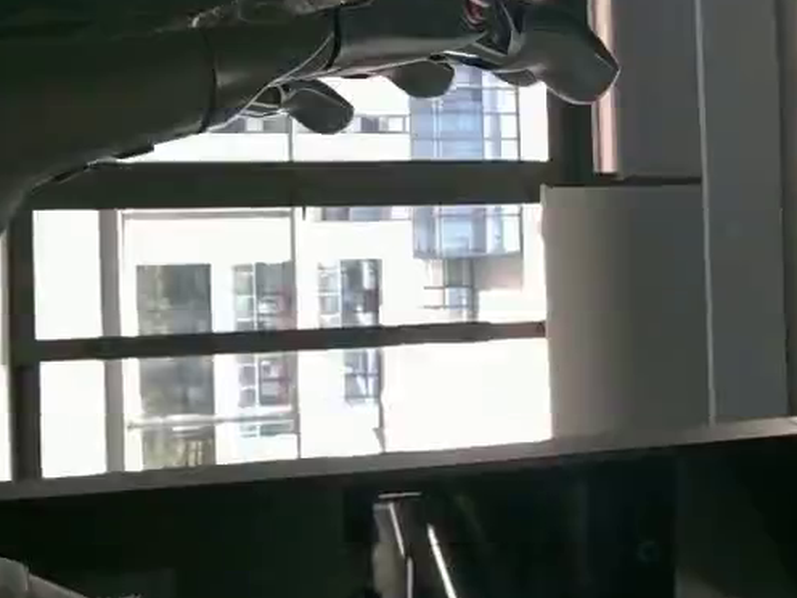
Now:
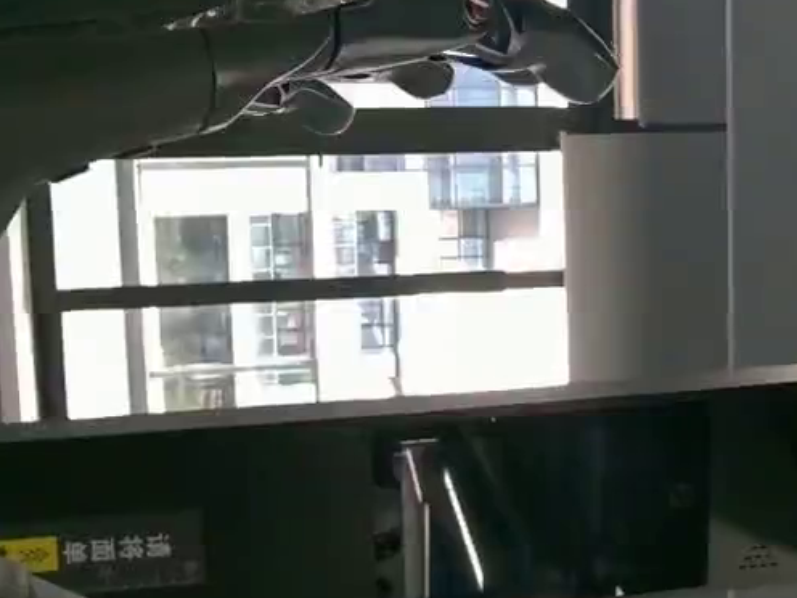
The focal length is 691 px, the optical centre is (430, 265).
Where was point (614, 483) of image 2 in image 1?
[585, 538]
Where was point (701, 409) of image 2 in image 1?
[668, 465]
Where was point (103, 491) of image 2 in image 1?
[82, 549]
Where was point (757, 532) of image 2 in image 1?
[726, 587]
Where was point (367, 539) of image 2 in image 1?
[344, 597]
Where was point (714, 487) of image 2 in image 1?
[683, 543]
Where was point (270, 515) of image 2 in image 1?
[247, 572]
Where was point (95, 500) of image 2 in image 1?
[74, 558]
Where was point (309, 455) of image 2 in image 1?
[286, 512]
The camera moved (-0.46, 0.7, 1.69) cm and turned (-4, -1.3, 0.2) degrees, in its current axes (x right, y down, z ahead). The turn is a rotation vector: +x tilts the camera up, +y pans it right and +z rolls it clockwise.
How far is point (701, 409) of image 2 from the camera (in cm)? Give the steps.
Same point in image 1: (668, 465)
Lens distortion: small
Without the rotation = (668, 465) rotated by (4, 1.3, -0.2) degrees = (682, 414)
Parallax in x = 682 − 701 = -19 px
Pixels from centre = 682 − 430 = 252 px
Depth = (focal length × move right − pixels from centre × move ahead) ÷ parallax = (691 × (-0.46) − 252 × 1.69) ÷ (-19) = (-317.86 − 425.88) ÷ (-19) = -743.74 ÷ (-19) = 39.1 cm
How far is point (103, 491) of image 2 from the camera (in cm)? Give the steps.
Same point in image 1: (82, 549)
Lens distortion: small
Without the rotation = (82, 549) rotated by (4, 1.3, -0.2) degrees = (111, 493)
Parallax in x = 111 − 103 = 8 px, too small to triangulate
Estimated depth ≈ 33.8 cm
